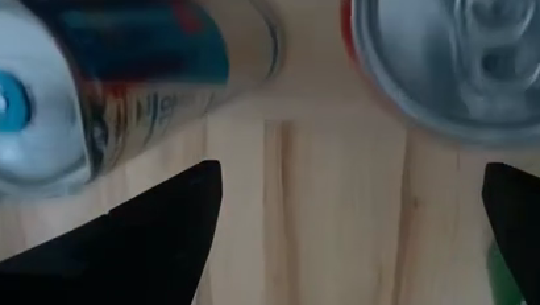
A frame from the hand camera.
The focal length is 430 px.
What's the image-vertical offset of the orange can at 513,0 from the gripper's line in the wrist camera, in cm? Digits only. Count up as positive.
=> 4.7
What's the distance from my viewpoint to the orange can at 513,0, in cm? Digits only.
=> 7.8
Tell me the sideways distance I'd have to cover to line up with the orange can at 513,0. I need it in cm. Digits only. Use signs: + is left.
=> -2.6
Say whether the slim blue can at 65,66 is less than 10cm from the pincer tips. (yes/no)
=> yes
